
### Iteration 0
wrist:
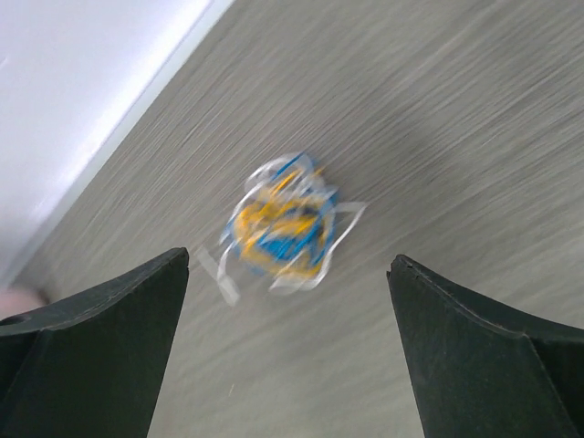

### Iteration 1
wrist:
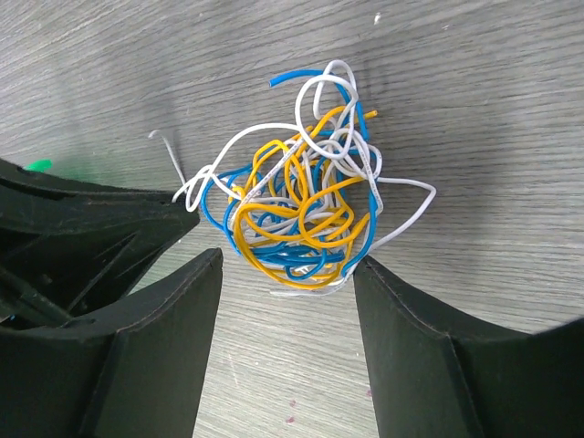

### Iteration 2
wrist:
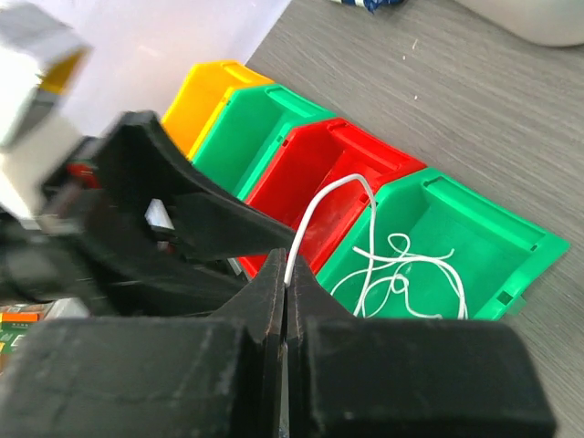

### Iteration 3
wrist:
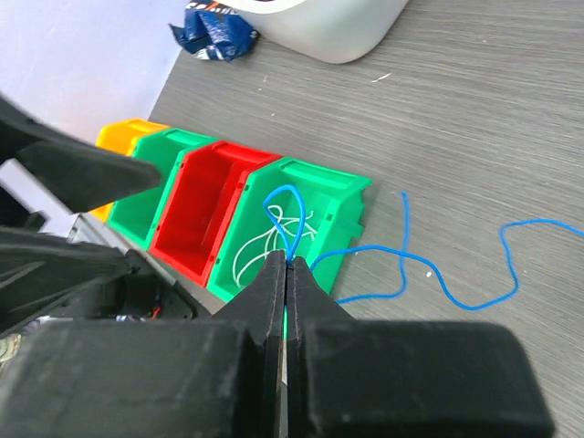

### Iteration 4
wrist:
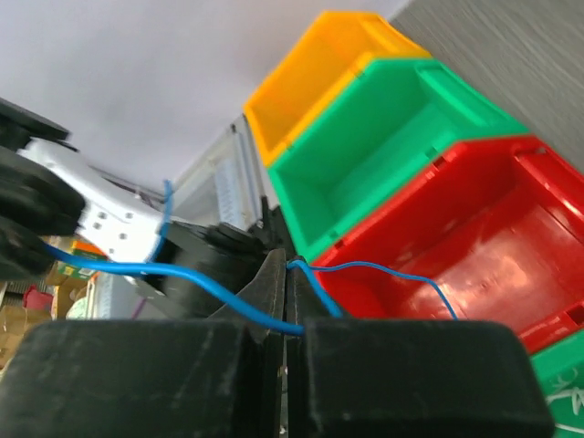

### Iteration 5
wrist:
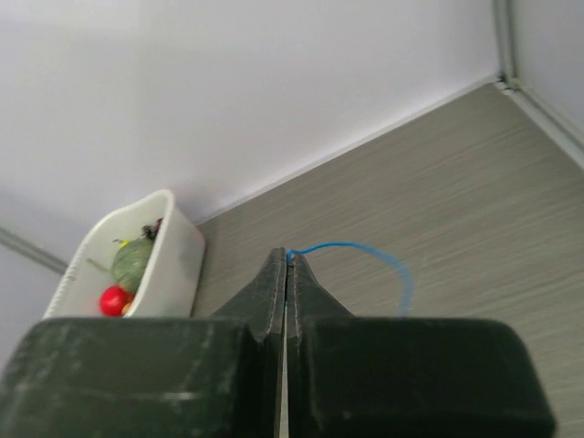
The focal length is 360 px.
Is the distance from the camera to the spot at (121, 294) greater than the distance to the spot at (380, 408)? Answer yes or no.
yes
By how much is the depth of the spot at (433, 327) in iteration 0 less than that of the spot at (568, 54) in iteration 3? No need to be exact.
22 centimeters
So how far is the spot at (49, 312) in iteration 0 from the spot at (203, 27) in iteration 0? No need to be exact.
roughly 29 centimeters
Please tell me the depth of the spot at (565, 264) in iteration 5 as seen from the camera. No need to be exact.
roughly 43 centimeters
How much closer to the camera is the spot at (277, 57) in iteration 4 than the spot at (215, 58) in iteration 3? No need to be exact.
9 centimeters
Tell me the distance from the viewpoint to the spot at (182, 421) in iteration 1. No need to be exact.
roughly 10 centimeters
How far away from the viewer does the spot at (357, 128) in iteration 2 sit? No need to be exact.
roughly 37 centimeters
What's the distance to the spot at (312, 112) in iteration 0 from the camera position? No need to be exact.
roughly 25 centimeters
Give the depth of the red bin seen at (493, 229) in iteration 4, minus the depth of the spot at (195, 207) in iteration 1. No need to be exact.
7 centimeters
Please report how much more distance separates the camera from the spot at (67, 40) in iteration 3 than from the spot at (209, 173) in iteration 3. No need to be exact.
roughly 9 centimeters
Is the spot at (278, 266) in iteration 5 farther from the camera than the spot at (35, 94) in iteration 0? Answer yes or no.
no
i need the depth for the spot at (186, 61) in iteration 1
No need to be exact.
roughly 19 centimeters
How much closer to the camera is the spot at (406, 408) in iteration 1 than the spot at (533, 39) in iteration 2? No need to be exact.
22 centimeters
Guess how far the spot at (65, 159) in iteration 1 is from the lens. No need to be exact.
roughly 28 centimeters
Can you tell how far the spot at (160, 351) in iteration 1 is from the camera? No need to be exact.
roughly 8 centimeters
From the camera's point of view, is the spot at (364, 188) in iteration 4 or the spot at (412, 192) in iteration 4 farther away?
the spot at (364, 188) in iteration 4
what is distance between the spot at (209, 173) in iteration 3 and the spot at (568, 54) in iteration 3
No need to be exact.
roughly 42 centimeters
